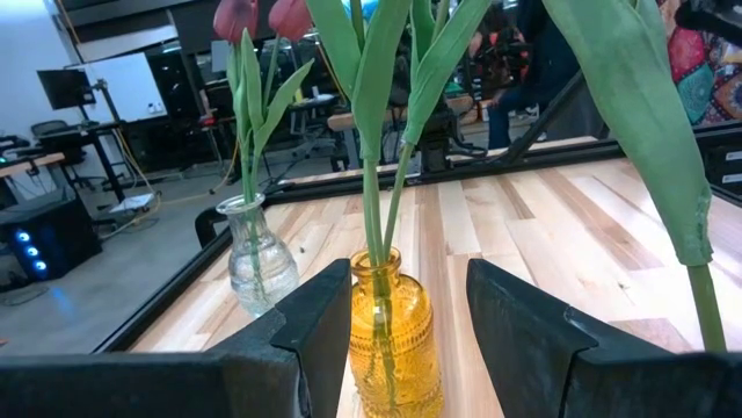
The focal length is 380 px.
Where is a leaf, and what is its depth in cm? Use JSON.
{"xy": [331, 19], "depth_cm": 14.2}
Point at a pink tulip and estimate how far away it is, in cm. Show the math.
Location: (230, 21)
Opposite edges: (213, 21), (256, 21)
Size in the image = 256 - 213 = 43 px
Physical size: about 3.9 cm
Distance = focal length * physical size / size in the image = 380 * 3.9 / 43 = 34.5 cm
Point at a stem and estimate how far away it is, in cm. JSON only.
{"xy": [702, 283], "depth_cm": 10.4}
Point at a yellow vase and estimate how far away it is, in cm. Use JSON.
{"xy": [392, 343], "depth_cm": 23.2}
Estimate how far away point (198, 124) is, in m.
4.595
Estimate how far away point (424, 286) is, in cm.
42.6
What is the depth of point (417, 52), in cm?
18.9
